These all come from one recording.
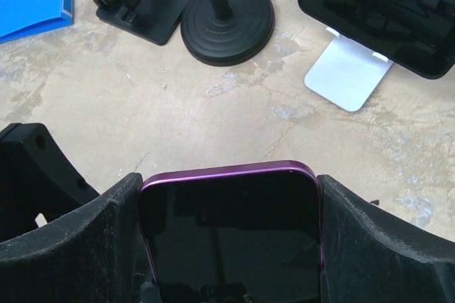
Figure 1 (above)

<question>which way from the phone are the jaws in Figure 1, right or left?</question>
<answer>Left</answer>
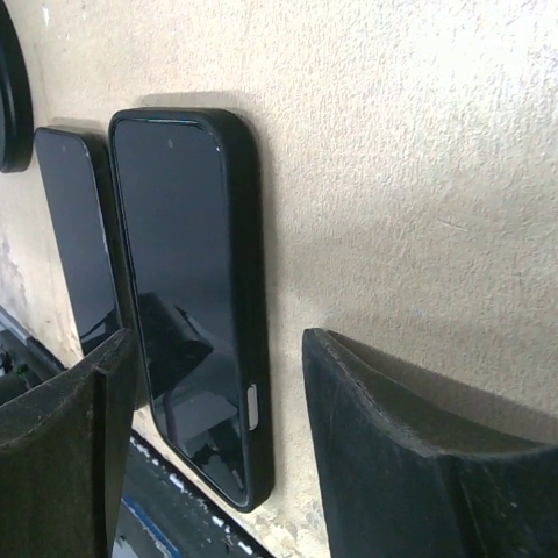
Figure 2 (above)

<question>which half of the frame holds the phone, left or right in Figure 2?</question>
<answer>Left</answer>
